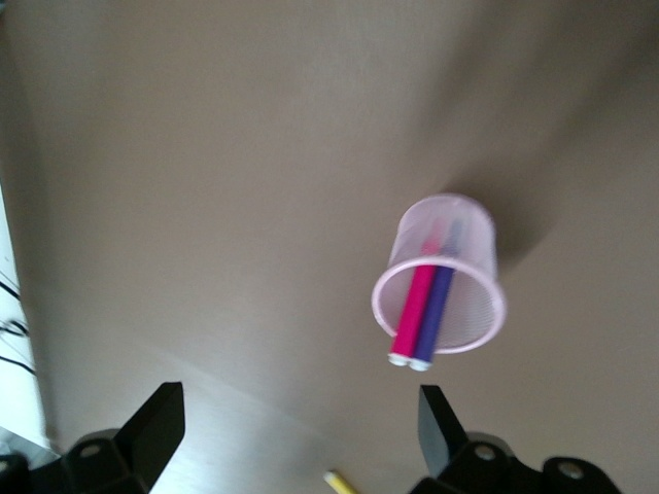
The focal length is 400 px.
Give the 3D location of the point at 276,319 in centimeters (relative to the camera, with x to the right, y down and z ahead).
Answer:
(-6.8, 8.7, 48.8)

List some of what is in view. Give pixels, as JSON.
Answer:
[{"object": "yellow pen", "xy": [338, 482]}, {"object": "pink holder", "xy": [470, 307]}]

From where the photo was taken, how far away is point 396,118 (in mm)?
309

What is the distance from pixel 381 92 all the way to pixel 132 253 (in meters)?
0.368

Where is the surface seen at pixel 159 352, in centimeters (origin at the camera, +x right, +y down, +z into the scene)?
(-26.8, 16.1, 61.4)

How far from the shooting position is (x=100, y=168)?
42.9 cm

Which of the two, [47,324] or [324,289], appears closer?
[324,289]

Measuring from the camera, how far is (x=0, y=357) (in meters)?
0.785

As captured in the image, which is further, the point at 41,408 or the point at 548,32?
the point at 41,408

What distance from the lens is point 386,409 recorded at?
0.528 metres

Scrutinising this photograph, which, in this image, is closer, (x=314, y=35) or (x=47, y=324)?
(x=314, y=35)

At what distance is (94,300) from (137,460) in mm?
552

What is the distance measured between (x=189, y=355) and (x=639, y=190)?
569mm

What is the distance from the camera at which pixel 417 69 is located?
285mm

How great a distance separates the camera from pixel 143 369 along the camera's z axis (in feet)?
2.169

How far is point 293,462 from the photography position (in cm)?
69.8

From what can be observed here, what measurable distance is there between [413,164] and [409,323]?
0.427 ft

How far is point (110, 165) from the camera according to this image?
421 millimetres
